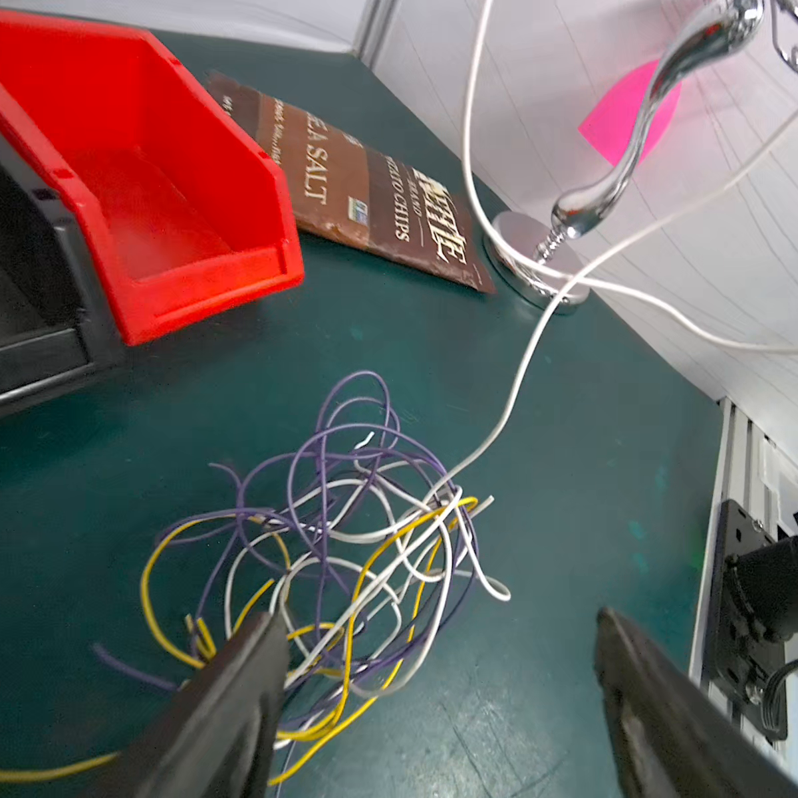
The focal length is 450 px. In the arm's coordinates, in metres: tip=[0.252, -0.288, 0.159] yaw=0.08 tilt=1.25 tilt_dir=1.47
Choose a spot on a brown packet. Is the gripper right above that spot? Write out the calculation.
Brown packet: at (365, 201)
Going straight down, the gripper lands at: (279, 729)
Error right in the image ≈ -0.016 m (as if seen from straight overhead; perspective puts the point's pixel right of the landing spot)
Error up in the image ≈ 0.364 m
Image right, in the arm's axes = (cos(yaw), sin(yaw)) = (cos(0.08), sin(0.08)) = (0.997, 0.080)
Image up, in the arm's axes = (-sin(yaw), cos(yaw)) = (-0.080, 0.997)
Move = error right * image right + error up * image up = -0.016 * (0.997, 0.080) + 0.364 * (-0.080, 0.997) = (-0.045, 0.362) m
Target = tip + move = (0.252, -0.288) + (-0.045, 0.362) = (0.207, 0.074) m
Length of the move = sqrt((-0.045)^2 + 0.362^2) = 0.365 m
Lined up (within 0.02 m)? 0.365 >= 0.02, so no
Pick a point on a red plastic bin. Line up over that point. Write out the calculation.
Red plastic bin: at (175, 192)
Going straight down, the gripper lands at: (279, 729)
Error right in the image ≈ -0.148 m
Error up in the image ≈ 0.294 m
Image right, in the arm's axes = (cos(yaw), sin(yaw)) = (cos(0.08), sin(0.08)) = (0.997, 0.080)
Image up, in the arm's axes = (-sin(yaw), cos(yaw)) = (-0.080, 0.997)
Move = error right * image right + error up * image up = -0.148 * (0.997, 0.080) + 0.294 * (-0.080, 0.997) = (-0.171, 0.281) m
Target = tip + move = (0.252, -0.288) + (-0.171, 0.281) = (0.081, -0.007) m
Length of the move = sqrt((-0.171)^2 + 0.281^2) = 0.329 m
Lined up already (within 0.02 m)? 0.329 >= 0.02, so no
